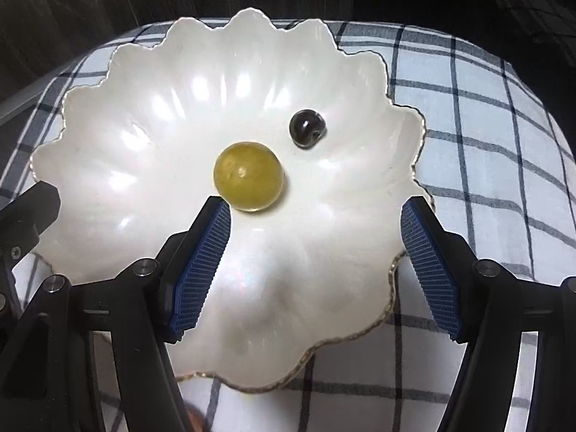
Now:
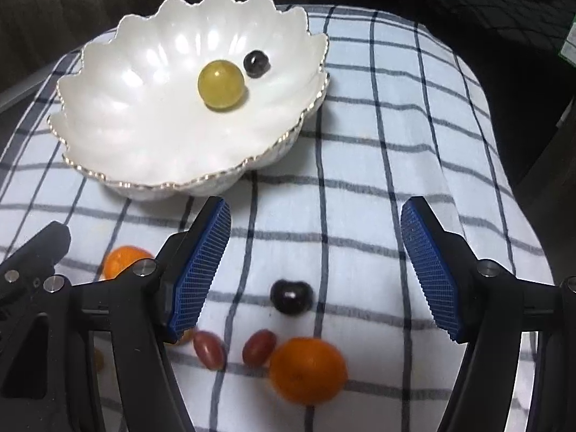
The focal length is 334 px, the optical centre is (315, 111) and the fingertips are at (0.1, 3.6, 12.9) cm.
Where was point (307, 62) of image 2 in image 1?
[384, 142]
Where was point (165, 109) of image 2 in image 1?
[177, 194]
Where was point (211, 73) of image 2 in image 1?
[234, 171]
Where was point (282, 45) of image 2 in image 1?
[346, 107]
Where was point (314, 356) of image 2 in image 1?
out of view
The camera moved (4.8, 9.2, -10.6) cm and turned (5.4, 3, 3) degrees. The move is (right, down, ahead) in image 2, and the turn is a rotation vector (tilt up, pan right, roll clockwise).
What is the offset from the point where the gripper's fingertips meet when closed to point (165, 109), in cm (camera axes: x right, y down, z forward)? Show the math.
Match in image 1: (177, 194)
Lens distortion: noticeable, but triangulation still works here
With the camera's turn undone = (177, 194) rotated by (-5.4, -3, -3) degrees = (157, 239)
Shift in y = 239 − 109 = 130 px
Pixels from centre = 239 − 111 = 128 px
Depth = (focal length × move down − pixels from centre × move ahead) ÷ shift = (334 × 9.2 − 128 × (-10.6)) ÷ 130 = (3072.8 − (-1356.8)) ÷ 130 = 4429.6 ÷ 130 = 34.1 cm
Right of the camera ≈ -16.4 cm
Down from the camera ≈ -0.2 cm
Offset = (right, down, depth) − fingertips = (-16.4, -0.2, 34.1) − (0.1, 3.6, 12.9) = (-16.5, -3.8, 21.2) cm
Would the fingertips close on that exact spot? no
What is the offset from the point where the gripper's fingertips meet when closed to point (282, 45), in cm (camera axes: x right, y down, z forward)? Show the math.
Match in image 1: (346, 107)
Lens distortion: small
With the camera's turn undone = (346, 107) rotated by (-5.4, -3, -3) degrees = (329, 137)
Shift in y = 137 − 45 = 92 px
Pixels from centre = 137 − 111 = 26 px
Depth = (focal length × move down − pixels from centre × move ahead) ÷ shift = (334 × 9.2 − 26 × (-10.6)) ÷ 92 = (3072.8 − (-275.6)) ÷ 92 = 3348.4 ÷ 92 = 36.4 cm
Right of the camera ≈ -3.6 cm
Down from the camera ≈ -7.4 cm
Offset = (right, down, depth) − fingertips = (-3.6, -7.4, 36.4) − (0.1, 3.6, 12.9) = (-3.7, -11.0, 23.5) cm
Would the fingertips close on that exact spot? no
